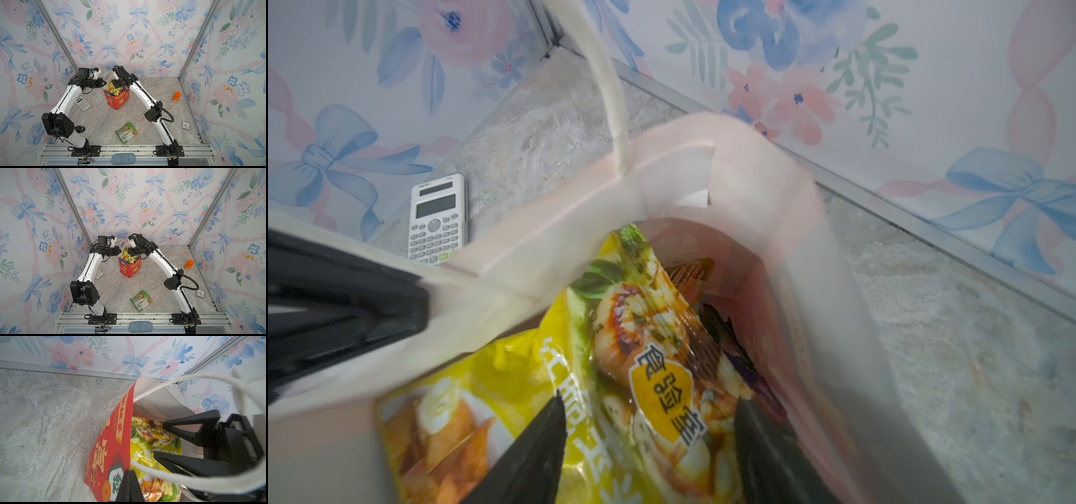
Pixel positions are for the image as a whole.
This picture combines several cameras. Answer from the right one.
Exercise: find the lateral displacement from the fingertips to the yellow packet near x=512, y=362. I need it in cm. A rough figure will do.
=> 6 centimetres left.
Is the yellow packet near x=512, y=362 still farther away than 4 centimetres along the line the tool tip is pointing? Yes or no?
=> No.
